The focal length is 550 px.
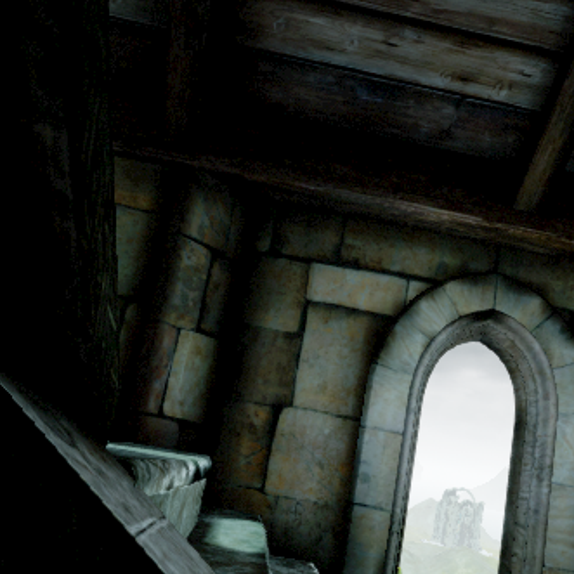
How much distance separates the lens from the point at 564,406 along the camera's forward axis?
10.1ft

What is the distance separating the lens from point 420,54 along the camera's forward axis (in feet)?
9.46

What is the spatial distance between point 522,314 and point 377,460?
4.00ft

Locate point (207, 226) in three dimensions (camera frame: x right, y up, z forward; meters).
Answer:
(-0.43, 0.31, 3.05)

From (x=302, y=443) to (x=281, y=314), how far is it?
73cm

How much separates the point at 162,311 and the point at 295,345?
768mm

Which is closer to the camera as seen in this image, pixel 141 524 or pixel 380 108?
pixel 141 524

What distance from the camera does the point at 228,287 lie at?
123 inches

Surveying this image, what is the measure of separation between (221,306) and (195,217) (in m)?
0.49

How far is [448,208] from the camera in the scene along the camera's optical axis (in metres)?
3.03

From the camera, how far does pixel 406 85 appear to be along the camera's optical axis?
2960 millimetres

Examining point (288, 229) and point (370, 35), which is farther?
point (288, 229)

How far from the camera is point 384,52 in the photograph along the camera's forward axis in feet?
9.51

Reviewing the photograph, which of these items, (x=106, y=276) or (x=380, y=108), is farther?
(x=380, y=108)

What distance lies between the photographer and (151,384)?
2726 mm

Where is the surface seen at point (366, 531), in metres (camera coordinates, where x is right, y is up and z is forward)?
(0.43, -1.32, 2.83)

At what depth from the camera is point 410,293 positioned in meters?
3.23

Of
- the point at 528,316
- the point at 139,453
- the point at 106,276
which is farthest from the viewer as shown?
the point at 528,316

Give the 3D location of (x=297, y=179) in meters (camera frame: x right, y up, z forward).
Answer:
(0.06, 0.55, 3.03)

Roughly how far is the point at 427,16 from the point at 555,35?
0.62m

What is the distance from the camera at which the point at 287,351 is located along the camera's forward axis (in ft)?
10.2

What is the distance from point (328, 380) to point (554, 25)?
207 centimetres

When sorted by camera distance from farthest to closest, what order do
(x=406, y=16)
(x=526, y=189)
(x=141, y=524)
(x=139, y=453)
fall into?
1. (x=526, y=189)
2. (x=406, y=16)
3. (x=139, y=453)
4. (x=141, y=524)
